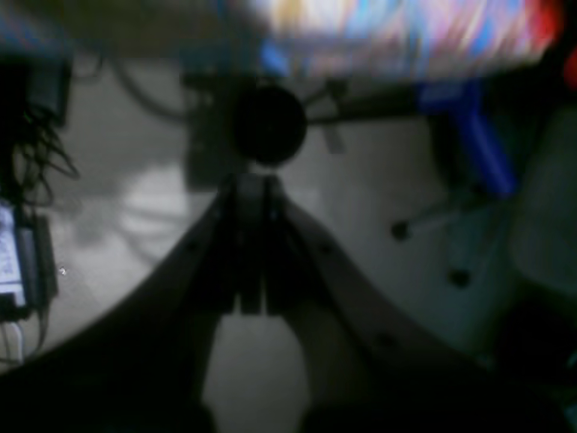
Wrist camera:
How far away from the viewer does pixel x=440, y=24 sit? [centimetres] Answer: Roughly 18.8 centimetres.
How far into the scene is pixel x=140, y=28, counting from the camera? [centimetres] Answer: Around 14.7 centimetres.
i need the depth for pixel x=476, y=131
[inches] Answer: Roughly 11.6 inches from the viewpoint.
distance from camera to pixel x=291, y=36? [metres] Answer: Around 0.165 metres.
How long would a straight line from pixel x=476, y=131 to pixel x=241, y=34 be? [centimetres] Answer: roughly 22.5 centimetres
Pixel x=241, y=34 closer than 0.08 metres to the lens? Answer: No.
